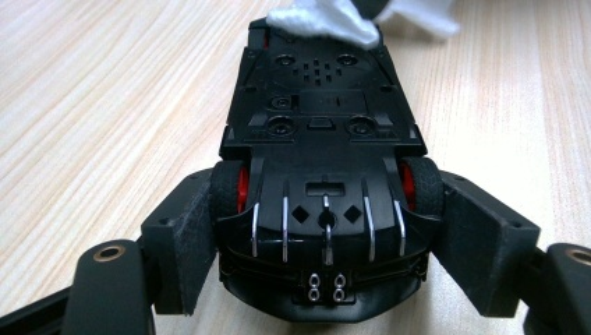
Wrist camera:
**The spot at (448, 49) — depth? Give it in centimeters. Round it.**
17

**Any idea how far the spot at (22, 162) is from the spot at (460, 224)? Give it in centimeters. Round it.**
21

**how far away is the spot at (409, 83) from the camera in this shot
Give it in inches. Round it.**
6

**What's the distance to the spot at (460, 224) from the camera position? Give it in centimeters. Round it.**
7

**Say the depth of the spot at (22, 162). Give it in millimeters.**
162

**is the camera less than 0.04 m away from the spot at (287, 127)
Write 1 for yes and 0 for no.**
0

